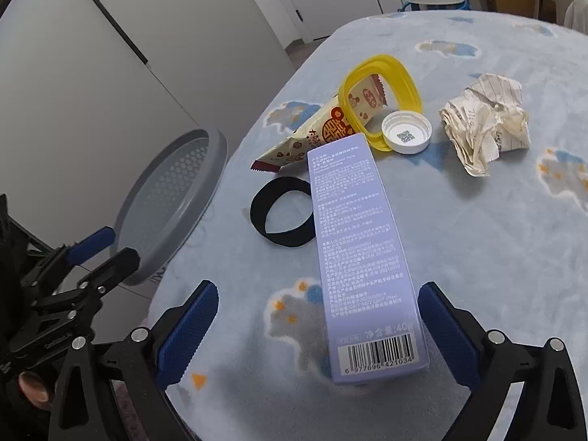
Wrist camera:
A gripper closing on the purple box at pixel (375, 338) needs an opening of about 4.3 cm.
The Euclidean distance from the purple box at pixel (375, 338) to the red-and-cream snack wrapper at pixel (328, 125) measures 15.2 cm.
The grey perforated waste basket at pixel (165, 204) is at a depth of 42.8 cm.
